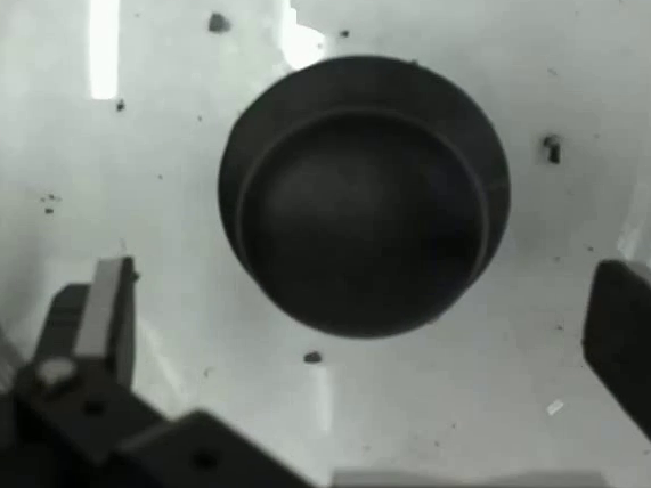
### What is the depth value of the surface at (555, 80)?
I'd say 22.6 centimeters.

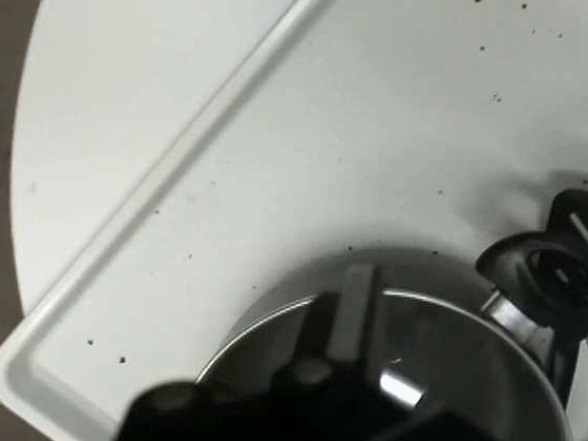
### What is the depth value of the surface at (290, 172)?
I'd say 56.6 centimeters.

